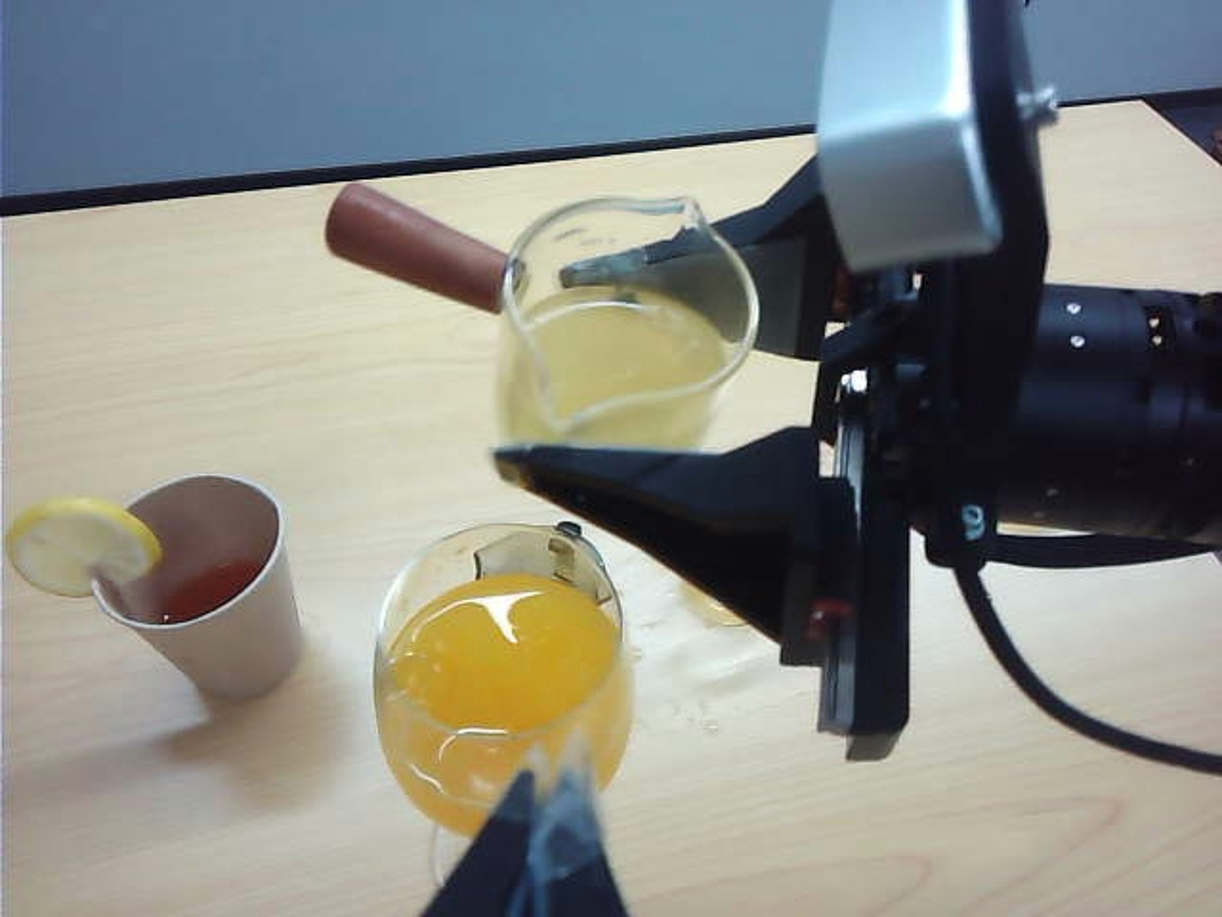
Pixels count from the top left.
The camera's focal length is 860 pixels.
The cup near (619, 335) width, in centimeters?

It's about 5.9 centimeters across.

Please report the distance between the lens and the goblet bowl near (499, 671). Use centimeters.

About 23.9 centimeters from the camera.

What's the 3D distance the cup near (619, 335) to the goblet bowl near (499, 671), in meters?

Around 0.099 meters.

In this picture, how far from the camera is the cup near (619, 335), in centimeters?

The camera is 20.8 centimeters from the cup near (619, 335).

